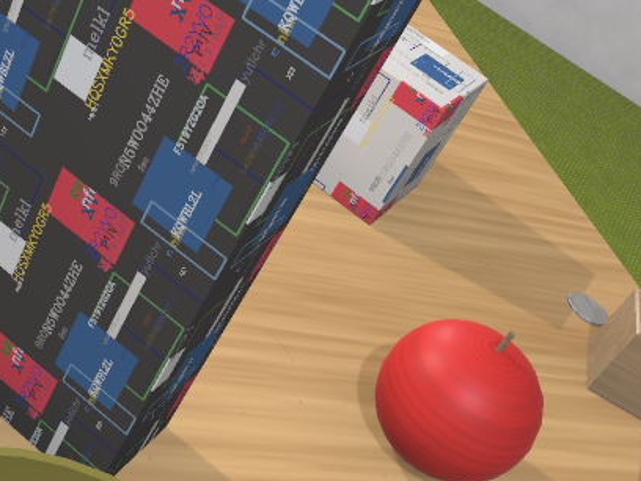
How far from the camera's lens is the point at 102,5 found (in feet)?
0.971

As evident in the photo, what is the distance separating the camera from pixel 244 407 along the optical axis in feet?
1.451

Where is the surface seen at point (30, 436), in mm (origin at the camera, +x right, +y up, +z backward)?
(-102, -69, -373)

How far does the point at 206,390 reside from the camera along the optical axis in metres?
0.439

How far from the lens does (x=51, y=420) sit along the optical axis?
36.6 cm

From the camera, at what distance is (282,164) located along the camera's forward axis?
0.954ft

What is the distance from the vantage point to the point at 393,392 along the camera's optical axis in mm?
442

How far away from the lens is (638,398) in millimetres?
570

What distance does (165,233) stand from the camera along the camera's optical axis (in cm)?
31.6

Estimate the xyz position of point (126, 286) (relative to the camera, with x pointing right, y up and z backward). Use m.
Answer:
(-0.060, -0.014, -0.330)

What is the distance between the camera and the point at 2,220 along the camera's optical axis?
34.2 cm
